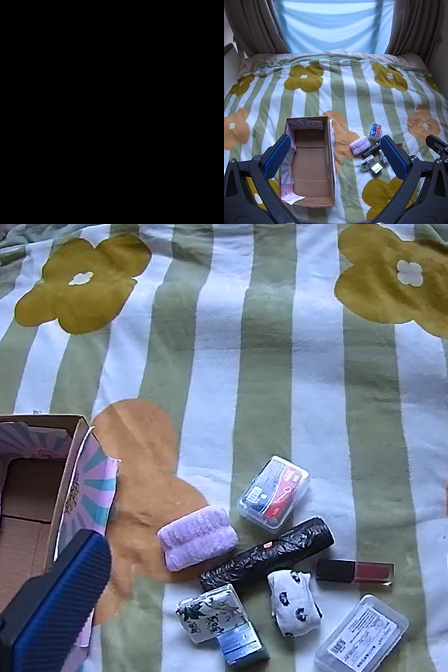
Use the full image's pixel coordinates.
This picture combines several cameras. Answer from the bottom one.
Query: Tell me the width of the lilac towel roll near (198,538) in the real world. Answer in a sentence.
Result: The true width of the lilac towel roll near (198,538) is 52 mm.
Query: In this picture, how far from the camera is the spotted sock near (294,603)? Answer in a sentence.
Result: From the viewpoint of this photo, the spotted sock near (294,603) is 361 mm away.
